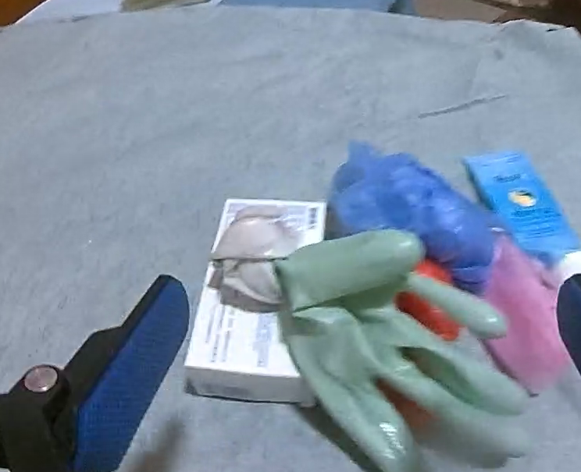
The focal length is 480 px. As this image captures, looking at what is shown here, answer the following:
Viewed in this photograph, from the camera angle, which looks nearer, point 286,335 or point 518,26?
point 286,335

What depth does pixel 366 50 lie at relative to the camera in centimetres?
44.6

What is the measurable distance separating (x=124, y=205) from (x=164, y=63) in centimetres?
20.6

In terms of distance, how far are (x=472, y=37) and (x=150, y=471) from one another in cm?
48.3

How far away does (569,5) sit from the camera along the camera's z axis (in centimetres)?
103.8

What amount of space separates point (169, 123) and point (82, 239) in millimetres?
132

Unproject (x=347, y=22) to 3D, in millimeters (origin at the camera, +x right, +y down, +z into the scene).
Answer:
(60, -238, 497)

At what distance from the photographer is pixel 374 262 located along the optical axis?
17.3 centimetres

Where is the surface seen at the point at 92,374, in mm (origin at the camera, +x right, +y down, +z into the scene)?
(-36, 26, 80)

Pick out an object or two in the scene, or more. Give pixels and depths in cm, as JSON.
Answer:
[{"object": "blue tube", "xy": [526, 204], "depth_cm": 27.2}, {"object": "blue plastic bag", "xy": [410, 204], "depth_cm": 21.5}, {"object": "grey-blue tablecloth", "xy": [57, 187], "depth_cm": 33.1}, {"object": "green glove", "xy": [393, 343], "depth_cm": 18.2}, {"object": "white box", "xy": [254, 311], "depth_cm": 21.3}]

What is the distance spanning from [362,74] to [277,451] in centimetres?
33.2

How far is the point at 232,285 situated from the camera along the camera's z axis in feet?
0.690

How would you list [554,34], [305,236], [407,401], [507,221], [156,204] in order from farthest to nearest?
1. [554,34]
2. [156,204]
3. [507,221]
4. [305,236]
5. [407,401]

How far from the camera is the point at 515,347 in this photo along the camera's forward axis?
0.207 metres

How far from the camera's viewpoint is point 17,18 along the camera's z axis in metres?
1.029

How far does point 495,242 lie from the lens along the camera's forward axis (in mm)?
229

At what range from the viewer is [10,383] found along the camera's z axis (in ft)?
0.729

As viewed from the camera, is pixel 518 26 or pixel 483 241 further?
pixel 518 26
